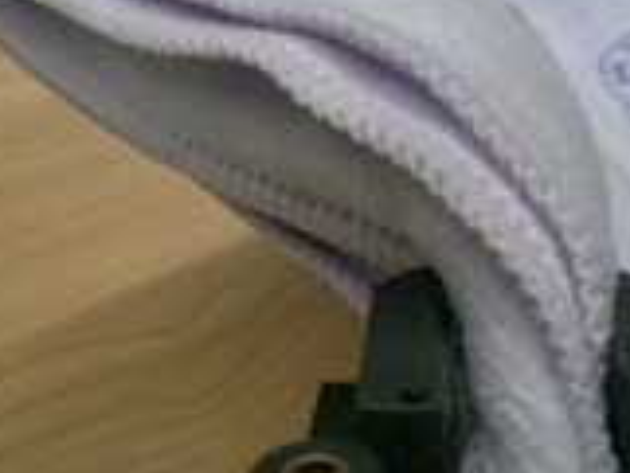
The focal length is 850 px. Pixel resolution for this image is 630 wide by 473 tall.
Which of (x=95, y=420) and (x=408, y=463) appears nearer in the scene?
(x=408, y=463)

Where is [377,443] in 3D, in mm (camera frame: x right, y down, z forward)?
(6, 18, 75)

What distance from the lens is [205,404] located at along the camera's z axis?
0.236 metres

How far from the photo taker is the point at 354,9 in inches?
3.66

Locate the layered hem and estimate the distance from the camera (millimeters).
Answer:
(538, 467), 83 millimeters

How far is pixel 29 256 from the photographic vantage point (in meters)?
0.273

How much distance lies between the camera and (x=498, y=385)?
87 mm

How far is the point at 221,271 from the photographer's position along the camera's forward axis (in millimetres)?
270

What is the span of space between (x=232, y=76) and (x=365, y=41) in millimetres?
20

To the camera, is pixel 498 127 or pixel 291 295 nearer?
pixel 498 127

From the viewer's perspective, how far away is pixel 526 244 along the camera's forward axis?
0.286 ft

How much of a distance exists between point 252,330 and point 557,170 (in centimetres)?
17.3

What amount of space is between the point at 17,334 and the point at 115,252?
39 millimetres

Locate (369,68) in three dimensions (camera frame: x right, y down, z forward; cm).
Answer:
(0.6, -1.8, 9.2)

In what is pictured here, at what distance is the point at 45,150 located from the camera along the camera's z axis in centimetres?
30.8

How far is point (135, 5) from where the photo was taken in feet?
0.343

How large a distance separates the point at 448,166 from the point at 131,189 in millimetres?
220

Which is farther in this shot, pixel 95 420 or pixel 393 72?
pixel 95 420
